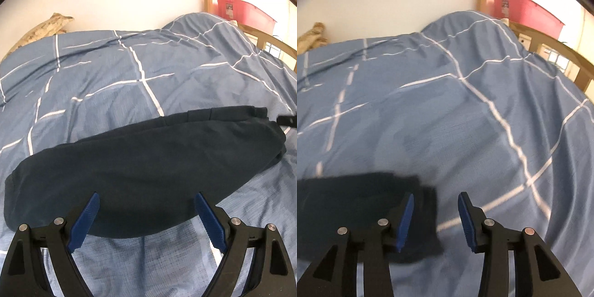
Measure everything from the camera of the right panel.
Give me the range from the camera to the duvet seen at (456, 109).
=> 24.5 cm
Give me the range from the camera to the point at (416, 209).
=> 15.4 cm
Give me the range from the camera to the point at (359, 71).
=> 34.6 cm
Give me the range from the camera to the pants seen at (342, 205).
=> 14.3 cm
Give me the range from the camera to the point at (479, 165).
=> 17.7 cm
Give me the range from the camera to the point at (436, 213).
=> 15.2 cm
